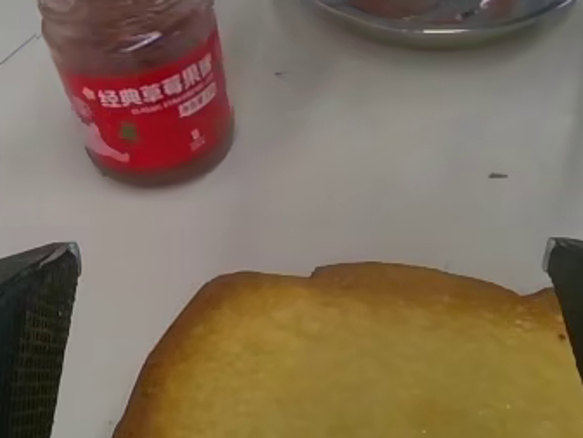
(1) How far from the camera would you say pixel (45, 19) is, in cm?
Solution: 21.4 centimeters
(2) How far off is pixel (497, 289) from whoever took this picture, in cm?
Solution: 19.1 centimeters
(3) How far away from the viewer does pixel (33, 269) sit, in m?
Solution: 0.086 meters
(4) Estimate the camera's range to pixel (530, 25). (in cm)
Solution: 28.3 centimeters
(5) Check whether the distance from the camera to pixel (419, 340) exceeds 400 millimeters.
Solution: no
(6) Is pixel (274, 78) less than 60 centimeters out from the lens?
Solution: yes
